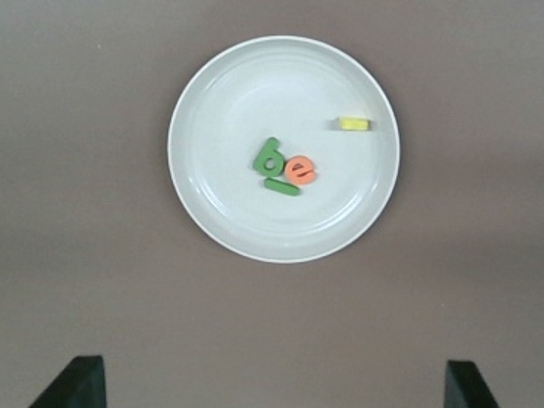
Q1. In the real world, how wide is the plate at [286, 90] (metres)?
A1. 0.198

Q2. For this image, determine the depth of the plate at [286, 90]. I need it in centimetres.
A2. 49.8

